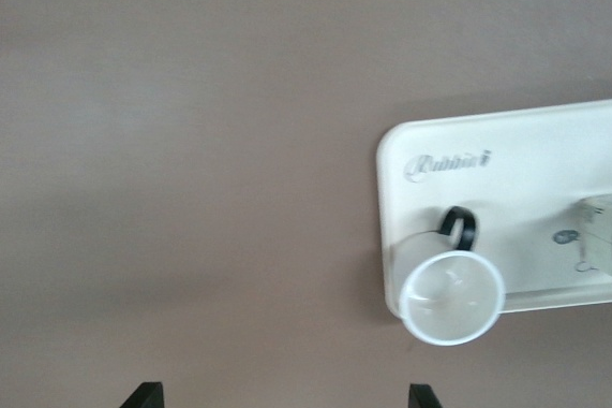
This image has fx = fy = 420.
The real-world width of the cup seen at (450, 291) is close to 9cm.
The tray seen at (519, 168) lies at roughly 43cm from the camera.
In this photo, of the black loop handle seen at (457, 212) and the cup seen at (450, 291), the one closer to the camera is the black loop handle.
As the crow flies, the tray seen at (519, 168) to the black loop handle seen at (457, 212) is 10cm.
